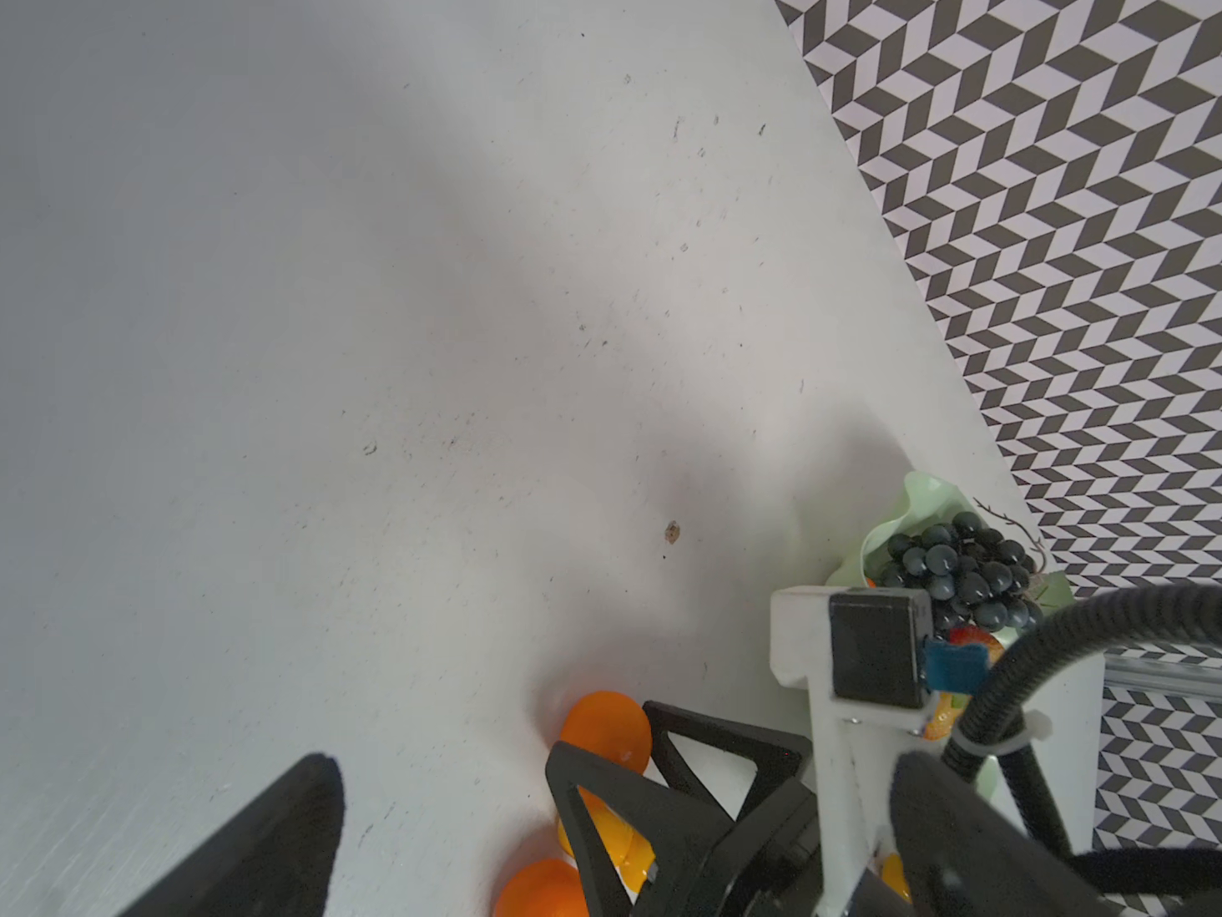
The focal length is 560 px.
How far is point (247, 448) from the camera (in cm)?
19.9
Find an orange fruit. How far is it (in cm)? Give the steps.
Position in the image: (606, 723)
Endpoints: (571, 708), (651, 743)
Apparent size = √((651 − 571)² + (743 − 708)²) = 87 px
Actual size ≈ 3.9 cm
Depth = focal length × actual size ÷ apparent size = 560 × 3.9 ÷ 87 = 25.1 cm
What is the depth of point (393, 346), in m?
0.234
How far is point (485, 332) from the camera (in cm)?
26.0
